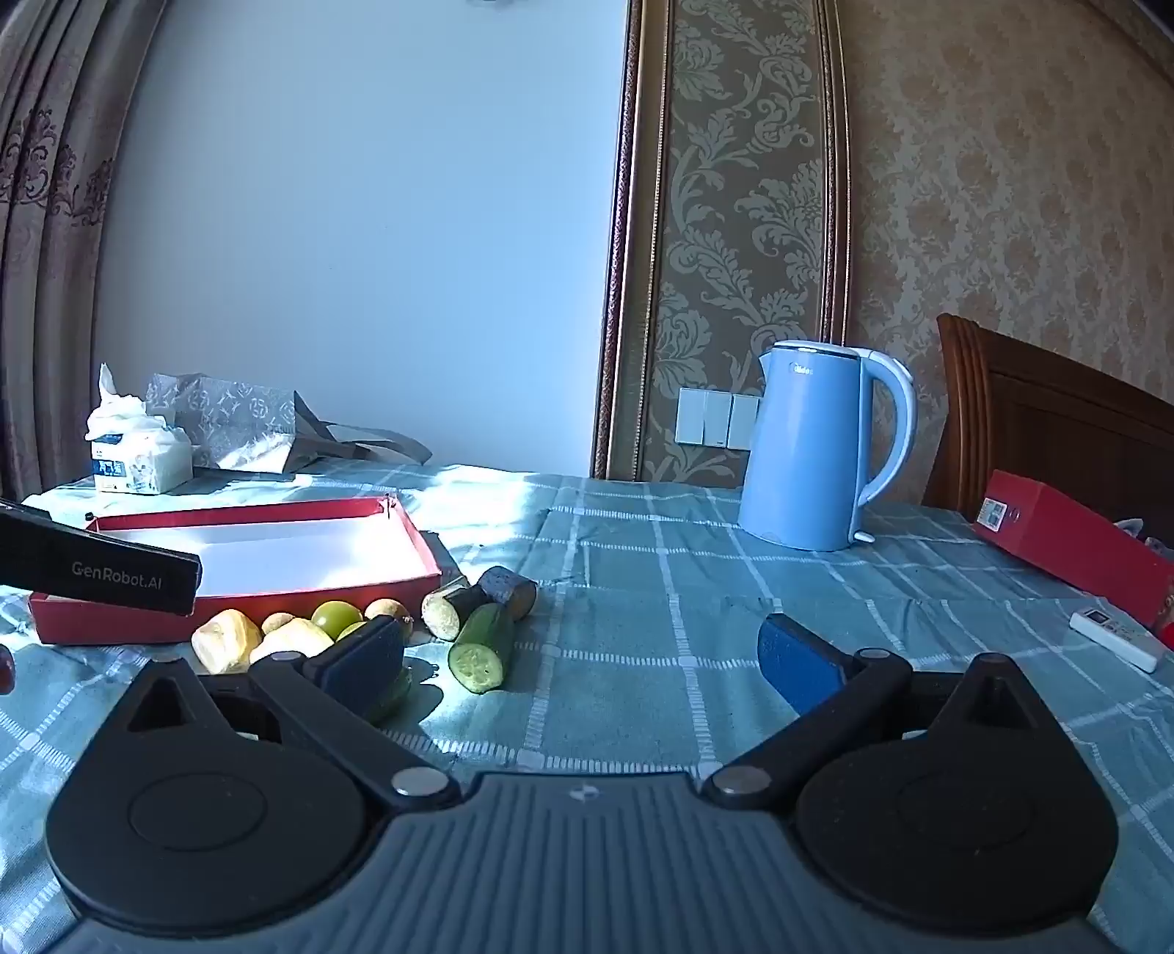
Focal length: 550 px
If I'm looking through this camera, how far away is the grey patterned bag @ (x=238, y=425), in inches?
Looks like 26.0 inches.

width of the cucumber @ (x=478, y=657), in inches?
Maybe 1.3 inches.

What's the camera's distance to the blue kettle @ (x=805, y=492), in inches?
22.8 inches from the camera.

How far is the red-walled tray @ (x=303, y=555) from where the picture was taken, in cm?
Somewhere near 44.3 centimeters.

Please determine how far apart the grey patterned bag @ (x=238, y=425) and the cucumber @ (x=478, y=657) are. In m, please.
I'd say 0.589 meters.

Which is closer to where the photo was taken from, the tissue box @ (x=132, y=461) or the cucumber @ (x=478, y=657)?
Going with the cucumber.

